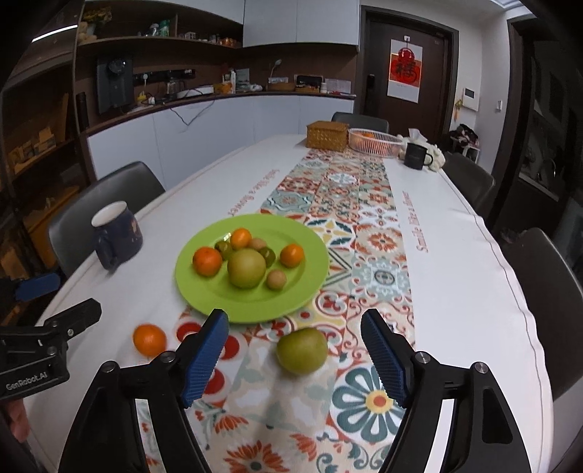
Estimate the depth separation of the spot at pixel <375, 100> relative to the black mug located at <416, 155>. No need to be exact. Don't use digits. One hundred seven centimetres
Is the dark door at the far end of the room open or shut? The door at the far end of the room is shut.
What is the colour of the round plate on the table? The round plate is green.
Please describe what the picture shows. The picture shows black robotic grippers over a long white table with a floral patterned runner, on which there are a plate of assorted fruit, loose fruit, mugs and baskets, with dark chairs around it and a counter and a door in the background.
